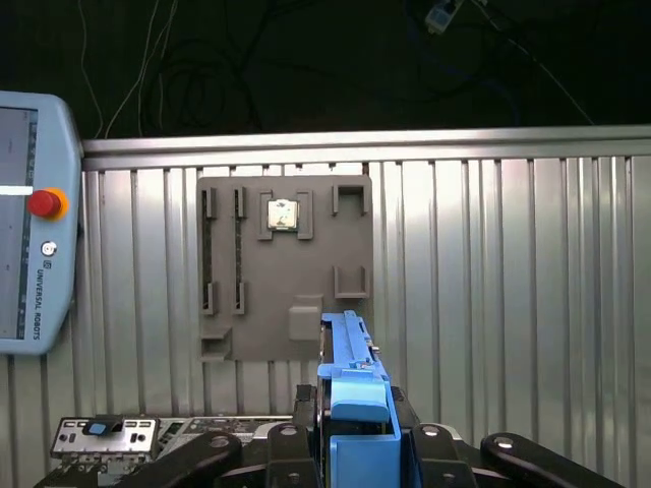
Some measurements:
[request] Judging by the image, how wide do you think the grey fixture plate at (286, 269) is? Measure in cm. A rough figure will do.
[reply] roughly 20 cm
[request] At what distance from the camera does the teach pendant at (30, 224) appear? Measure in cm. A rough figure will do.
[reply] roughly 45 cm
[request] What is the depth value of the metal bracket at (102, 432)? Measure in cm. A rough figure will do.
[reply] roughly 34 cm
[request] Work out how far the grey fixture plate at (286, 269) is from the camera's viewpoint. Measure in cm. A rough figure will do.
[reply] roughly 47 cm
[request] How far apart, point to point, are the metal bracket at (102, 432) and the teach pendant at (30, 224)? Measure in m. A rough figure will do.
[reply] roughly 0.26 m
